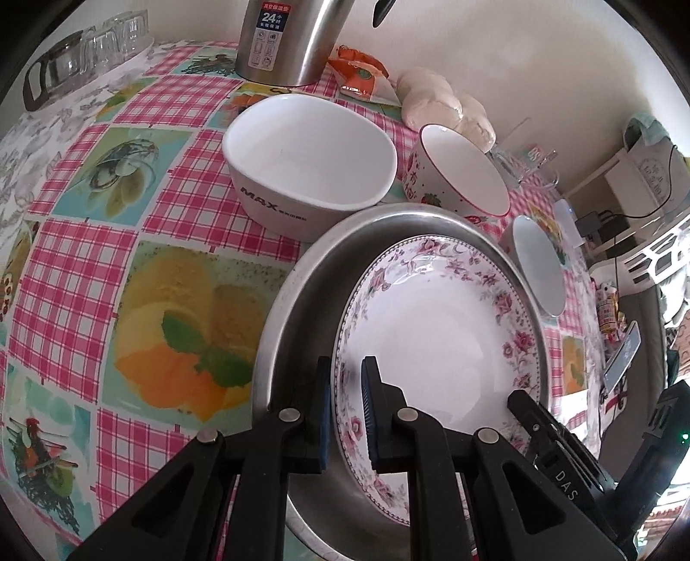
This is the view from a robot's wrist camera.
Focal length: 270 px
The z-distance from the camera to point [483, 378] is 0.172 m.
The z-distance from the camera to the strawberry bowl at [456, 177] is 0.250 m.
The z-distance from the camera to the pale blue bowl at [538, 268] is 0.250 m.
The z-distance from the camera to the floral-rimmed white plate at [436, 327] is 0.165 m.
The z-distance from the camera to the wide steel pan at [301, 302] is 0.106 m.
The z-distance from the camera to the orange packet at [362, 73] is 0.247 m.
